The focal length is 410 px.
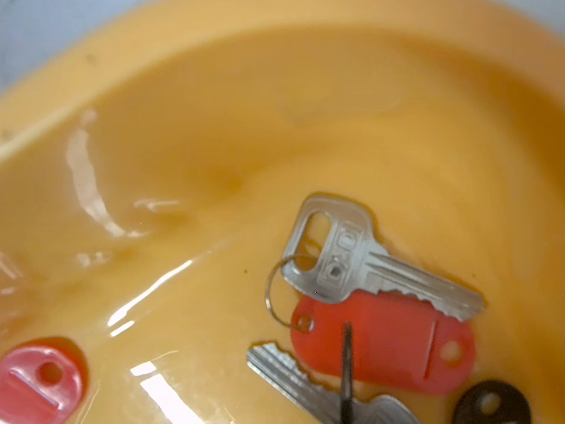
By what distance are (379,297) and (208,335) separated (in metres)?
0.048

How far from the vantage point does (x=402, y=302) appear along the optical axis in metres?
0.101

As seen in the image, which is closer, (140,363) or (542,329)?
(542,329)

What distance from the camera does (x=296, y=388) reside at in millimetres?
109

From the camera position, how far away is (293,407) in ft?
0.361

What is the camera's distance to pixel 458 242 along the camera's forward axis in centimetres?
10.0

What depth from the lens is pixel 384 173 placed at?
10.4 cm

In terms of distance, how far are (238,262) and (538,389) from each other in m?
0.088

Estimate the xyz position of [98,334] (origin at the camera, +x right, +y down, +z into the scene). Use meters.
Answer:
(-0.049, 0.032, 0.120)

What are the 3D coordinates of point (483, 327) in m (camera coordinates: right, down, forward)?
(0.054, 0.029, 0.099)

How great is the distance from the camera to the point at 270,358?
4.35 inches

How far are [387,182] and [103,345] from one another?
8.8 centimetres

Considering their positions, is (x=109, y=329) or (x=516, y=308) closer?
(x=516, y=308)

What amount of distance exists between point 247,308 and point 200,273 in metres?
0.015

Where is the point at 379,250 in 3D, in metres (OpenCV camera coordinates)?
(0.025, 0.010, 0.103)

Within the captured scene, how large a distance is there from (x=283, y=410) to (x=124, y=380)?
0.148 feet

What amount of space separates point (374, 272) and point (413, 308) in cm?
1.3

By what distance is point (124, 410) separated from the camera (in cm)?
11.9

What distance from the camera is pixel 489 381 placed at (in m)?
0.097

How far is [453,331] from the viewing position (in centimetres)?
9.9

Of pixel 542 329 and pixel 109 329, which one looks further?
pixel 109 329
